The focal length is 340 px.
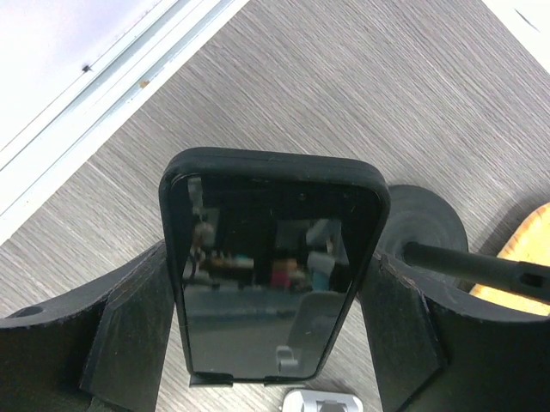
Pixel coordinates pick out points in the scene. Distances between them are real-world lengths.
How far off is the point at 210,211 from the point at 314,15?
0.797ft

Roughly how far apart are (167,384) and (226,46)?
269 mm

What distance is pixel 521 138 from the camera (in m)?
0.305

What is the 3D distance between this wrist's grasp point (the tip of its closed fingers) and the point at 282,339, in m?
0.044

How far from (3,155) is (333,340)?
0.306 m

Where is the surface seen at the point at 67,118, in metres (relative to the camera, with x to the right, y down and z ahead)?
(-0.180, -0.077, 0.288)

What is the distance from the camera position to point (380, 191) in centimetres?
10.3

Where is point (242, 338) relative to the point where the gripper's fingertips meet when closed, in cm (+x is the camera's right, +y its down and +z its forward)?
(-1.2, 4.2, 0.6)

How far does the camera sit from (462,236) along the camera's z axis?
0.914 ft

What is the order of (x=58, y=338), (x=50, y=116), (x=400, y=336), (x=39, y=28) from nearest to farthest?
(x=58, y=338) → (x=400, y=336) → (x=39, y=28) → (x=50, y=116)

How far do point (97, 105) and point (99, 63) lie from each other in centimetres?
4.6

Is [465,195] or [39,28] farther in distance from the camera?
[465,195]

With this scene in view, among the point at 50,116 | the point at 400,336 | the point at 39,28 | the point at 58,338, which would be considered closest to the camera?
the point at 58,338

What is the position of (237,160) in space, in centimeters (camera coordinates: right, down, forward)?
(-1.1, -1.4, 10.0)

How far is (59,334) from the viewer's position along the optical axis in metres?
0.063

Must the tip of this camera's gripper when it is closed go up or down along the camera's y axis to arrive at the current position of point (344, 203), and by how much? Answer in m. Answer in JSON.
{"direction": "up", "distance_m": 0.019}

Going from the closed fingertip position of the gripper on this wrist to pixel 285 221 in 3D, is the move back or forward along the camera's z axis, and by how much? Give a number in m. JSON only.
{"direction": "back", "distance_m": 0.040}

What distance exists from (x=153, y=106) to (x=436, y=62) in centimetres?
24.5

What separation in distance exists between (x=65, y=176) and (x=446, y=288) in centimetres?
26.8

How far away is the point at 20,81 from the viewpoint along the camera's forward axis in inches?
9.88

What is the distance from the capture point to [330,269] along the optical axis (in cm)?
12.5

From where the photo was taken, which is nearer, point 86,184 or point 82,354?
point 82,354

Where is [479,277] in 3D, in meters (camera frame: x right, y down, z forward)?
(0.114, 0.039, 0.187)

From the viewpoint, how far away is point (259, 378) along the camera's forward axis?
0.186 metres

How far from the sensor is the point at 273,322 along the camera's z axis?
0.482ft

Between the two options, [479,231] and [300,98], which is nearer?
[300,98]

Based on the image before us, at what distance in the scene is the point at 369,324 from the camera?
12.9cm
